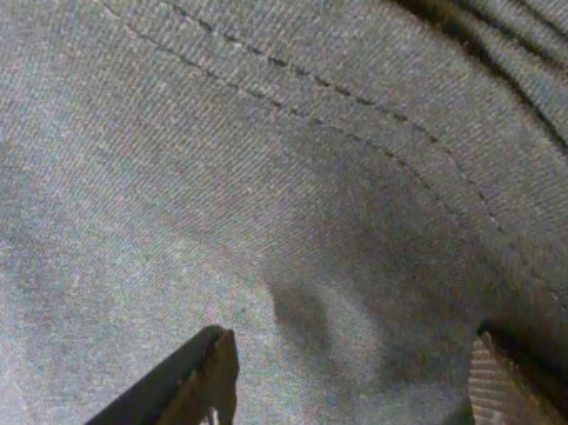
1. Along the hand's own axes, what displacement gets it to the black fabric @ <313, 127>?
left: 0.2 inches, up: 1.6 inches and forward: 0.2 inches
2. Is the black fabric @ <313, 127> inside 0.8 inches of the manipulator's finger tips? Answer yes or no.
no
